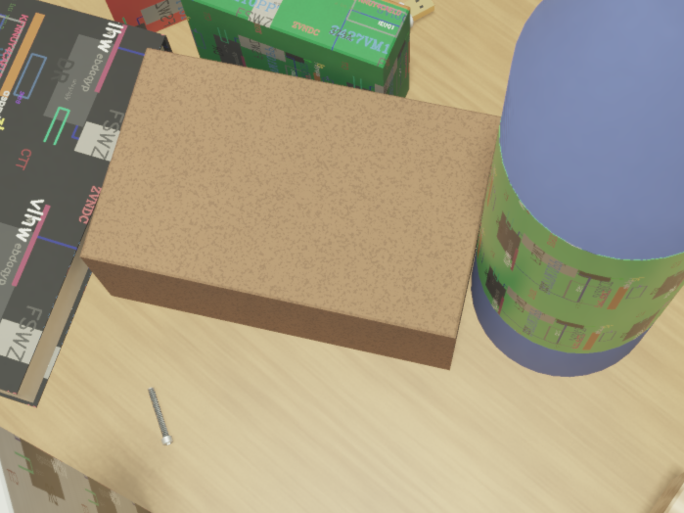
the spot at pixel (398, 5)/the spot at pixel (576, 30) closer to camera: The spot at pixel (576, 30)
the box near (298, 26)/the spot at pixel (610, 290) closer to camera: The spot at pixel (610, 290)
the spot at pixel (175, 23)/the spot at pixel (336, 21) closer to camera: The spot at pixel (336, 21)
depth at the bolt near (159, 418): 18.8 in
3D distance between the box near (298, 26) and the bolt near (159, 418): 6.5 in
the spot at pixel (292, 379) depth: 19.0 in
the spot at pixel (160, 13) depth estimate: 20.7 in
